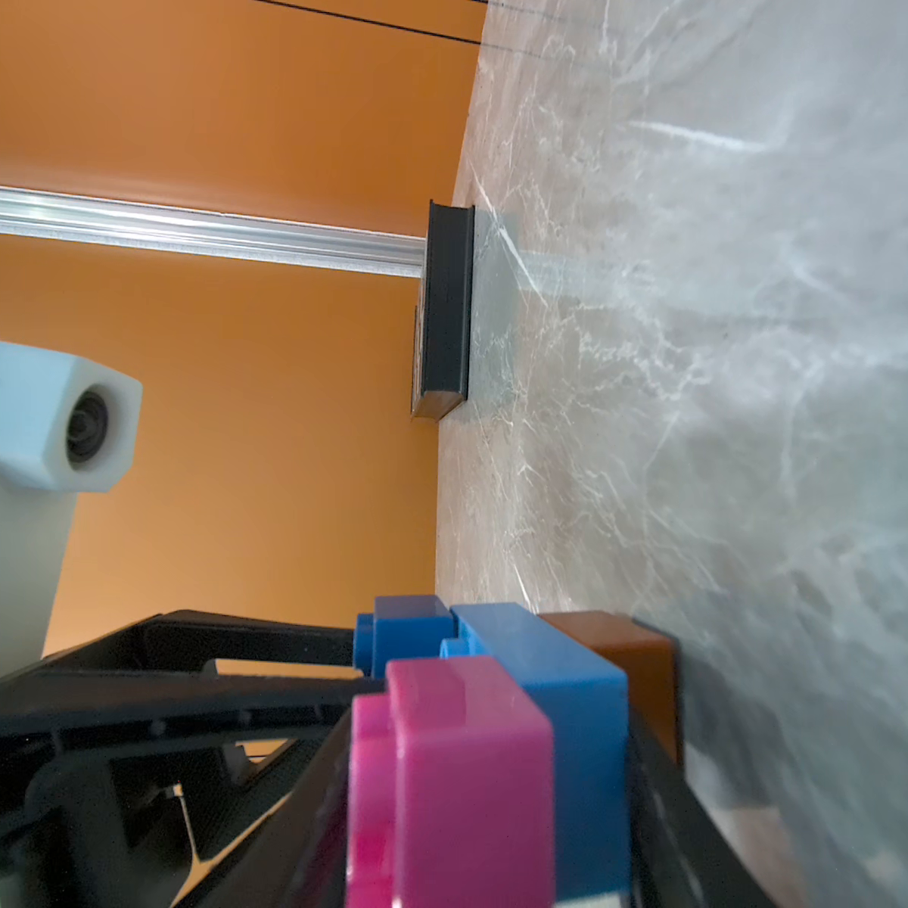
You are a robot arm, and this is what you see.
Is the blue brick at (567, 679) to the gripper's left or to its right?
That's right.

